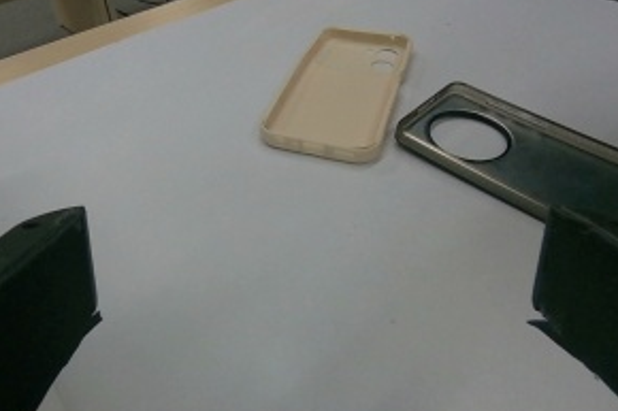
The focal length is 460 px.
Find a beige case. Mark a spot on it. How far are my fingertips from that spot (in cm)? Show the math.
Where the fingertips would meet: at (315, 218), depth ~ 11.4 cm
Beige case: at (329, 113), depth ~ 33.6 cm
Forward = object depth - fingertip depth = 33.6 - 11.4 = 22.2 cm
Right of the fingertips ~ 2.9 cm
Down from the fingertips ~ -6.1 cm
Distance = sqrt(forward**2 + right**2 + down**2) = sqrt(22.2**2 + 2.9**2 + (-6.1)**2) = 23.2 cm
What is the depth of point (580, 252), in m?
0.079
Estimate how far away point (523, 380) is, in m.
0.191
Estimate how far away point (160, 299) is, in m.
0.225
